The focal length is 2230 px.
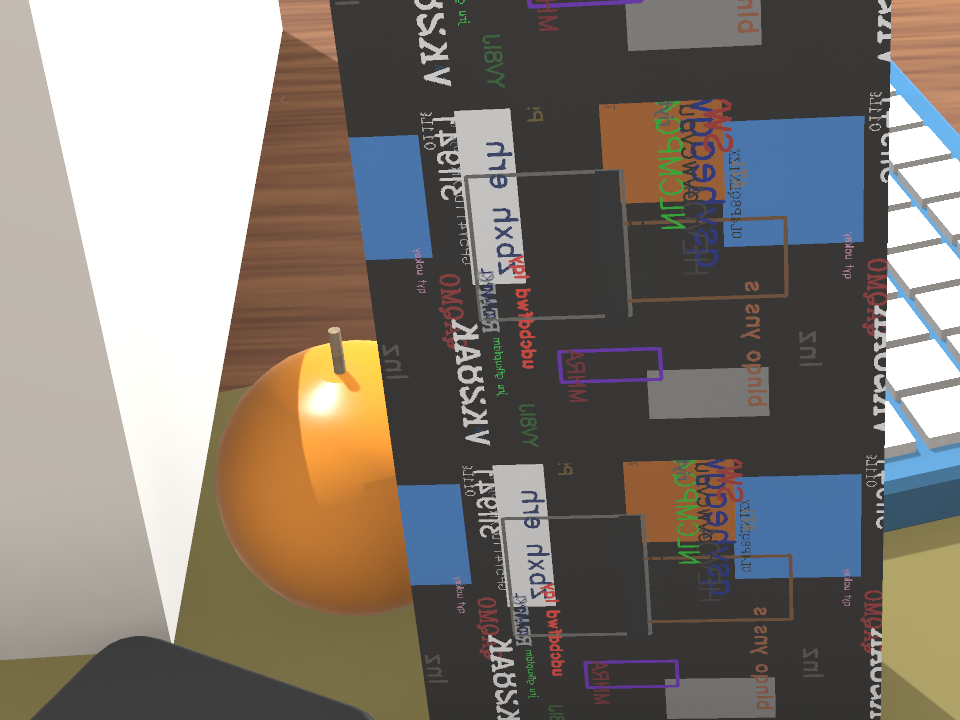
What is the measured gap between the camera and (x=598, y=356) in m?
0.375

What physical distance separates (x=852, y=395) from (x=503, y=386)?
5.9cm

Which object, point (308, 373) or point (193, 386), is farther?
point (193, 386)

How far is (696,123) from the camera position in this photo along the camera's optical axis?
0.348 metres

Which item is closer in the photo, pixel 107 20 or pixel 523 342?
pixel 523 342

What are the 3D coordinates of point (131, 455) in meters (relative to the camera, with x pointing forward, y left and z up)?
(0.449, 0.070, -0.019)

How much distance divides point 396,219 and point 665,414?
0.058 meters

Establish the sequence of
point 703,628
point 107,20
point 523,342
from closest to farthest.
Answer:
1. point 523,342
2. point 703,628
3. point 107,20

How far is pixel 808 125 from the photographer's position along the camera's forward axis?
34.7 cm

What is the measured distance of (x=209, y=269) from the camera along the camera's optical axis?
0.555 m

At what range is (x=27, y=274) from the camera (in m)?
0.423

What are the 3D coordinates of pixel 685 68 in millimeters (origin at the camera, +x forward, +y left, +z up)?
(343, -32, 45)

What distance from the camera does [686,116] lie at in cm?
34.8

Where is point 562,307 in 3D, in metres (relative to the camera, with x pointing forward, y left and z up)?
(0.370, -0.014, 0.009)

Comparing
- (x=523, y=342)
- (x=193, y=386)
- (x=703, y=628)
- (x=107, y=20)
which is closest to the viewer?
(x=523, y=342)

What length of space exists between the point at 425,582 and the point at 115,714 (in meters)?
0.082

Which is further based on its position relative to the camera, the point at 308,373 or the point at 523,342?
the point at 308,373

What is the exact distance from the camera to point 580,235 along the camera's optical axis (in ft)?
1.186

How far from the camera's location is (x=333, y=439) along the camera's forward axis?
447 mm

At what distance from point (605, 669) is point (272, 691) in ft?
0.245

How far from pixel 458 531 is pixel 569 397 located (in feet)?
0.118

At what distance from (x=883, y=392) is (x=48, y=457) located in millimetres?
171

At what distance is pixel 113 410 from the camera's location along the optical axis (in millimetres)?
441
